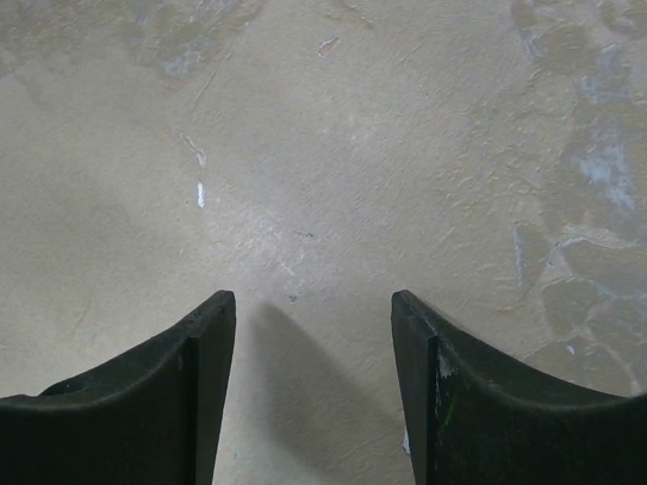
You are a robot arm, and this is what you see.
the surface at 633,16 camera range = 0.155m
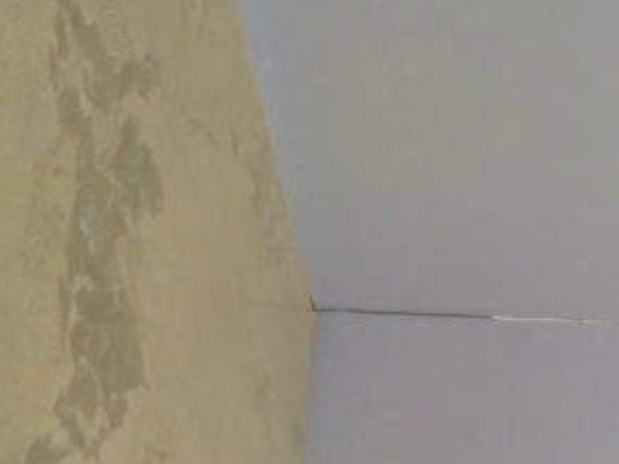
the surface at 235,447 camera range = 0.577m
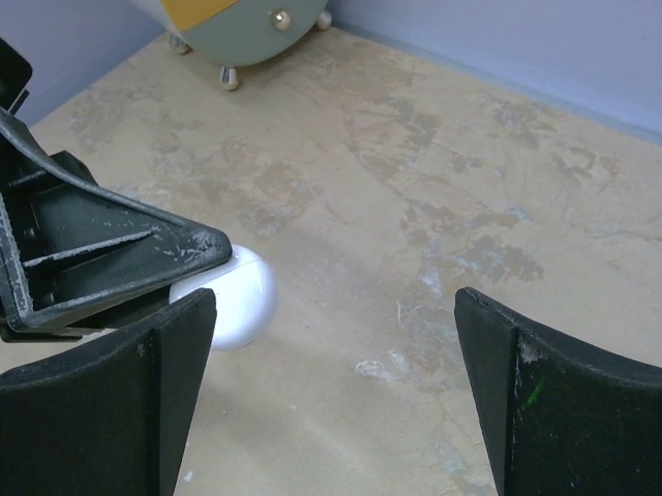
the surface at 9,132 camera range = 0.169m
